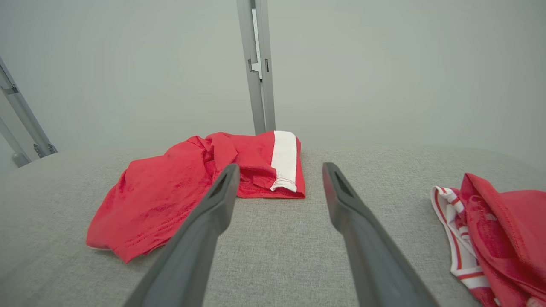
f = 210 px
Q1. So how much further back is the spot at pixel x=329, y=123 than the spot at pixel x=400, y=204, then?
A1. 0.431 m

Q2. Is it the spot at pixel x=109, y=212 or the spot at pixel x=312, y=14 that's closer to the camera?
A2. The spot at pixel x=109, y=212

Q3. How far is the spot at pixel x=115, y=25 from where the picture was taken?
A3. 0.641 m

